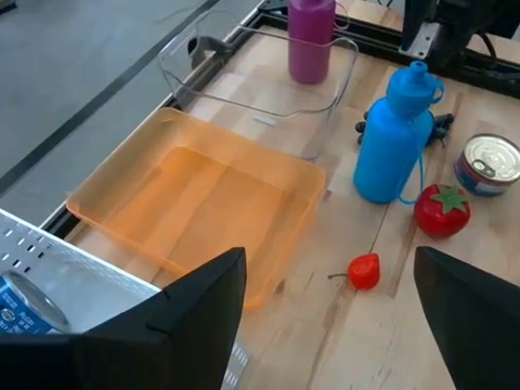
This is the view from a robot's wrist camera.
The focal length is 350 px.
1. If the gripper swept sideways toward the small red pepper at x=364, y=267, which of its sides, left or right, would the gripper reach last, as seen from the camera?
right
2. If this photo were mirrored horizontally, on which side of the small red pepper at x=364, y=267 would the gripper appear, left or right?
right
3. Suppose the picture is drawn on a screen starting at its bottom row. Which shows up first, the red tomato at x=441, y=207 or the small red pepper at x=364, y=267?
the small red pepper
